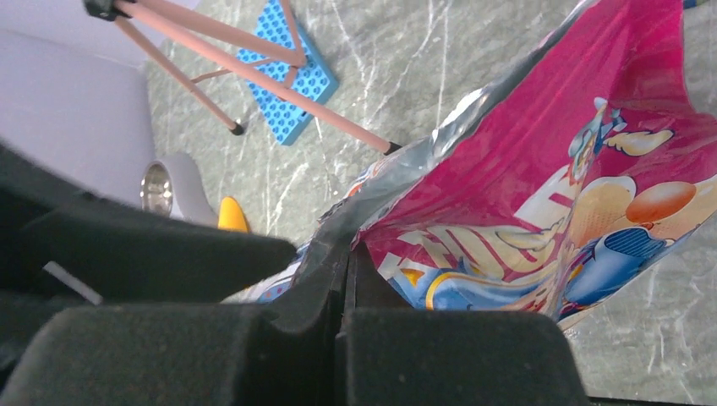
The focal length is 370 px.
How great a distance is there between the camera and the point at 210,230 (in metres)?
0.146

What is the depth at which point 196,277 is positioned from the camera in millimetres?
146

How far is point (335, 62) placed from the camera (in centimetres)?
50.5

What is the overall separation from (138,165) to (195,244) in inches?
33.31

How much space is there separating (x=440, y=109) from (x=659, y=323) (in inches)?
11.13

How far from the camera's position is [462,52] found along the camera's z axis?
1.299 feet

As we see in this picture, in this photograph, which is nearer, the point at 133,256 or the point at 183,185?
the point at 133,256

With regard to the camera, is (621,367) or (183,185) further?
(183,185)

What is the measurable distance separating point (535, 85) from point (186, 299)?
14.7 cm

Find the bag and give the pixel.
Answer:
(550, 169)

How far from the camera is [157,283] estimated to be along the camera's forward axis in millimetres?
142

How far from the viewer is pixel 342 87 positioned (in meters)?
0.498

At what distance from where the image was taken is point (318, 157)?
20.80 inches

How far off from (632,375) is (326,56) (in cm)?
49.7

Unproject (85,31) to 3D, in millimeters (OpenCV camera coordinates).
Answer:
(-572, -347, 743)

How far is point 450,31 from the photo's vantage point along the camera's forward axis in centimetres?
40.4

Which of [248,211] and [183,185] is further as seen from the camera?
[183,185]

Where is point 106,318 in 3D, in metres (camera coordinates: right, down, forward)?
(-0.023, 0.011, 0.033)
